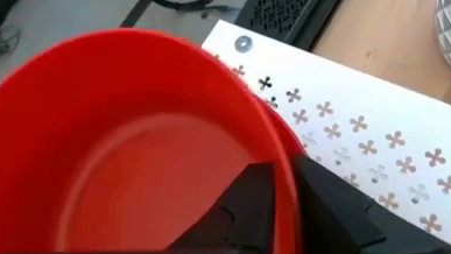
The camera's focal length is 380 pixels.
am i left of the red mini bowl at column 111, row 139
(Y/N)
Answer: N
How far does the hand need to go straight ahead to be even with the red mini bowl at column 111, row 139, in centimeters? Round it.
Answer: 4 cm in the pointing direction.
